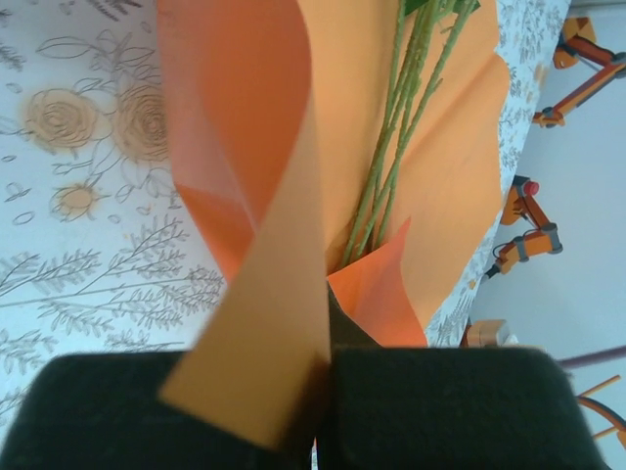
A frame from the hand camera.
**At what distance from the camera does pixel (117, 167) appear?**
19.8cm

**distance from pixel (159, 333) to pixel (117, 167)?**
10.9cm

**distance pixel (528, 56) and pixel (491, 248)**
31.0cm

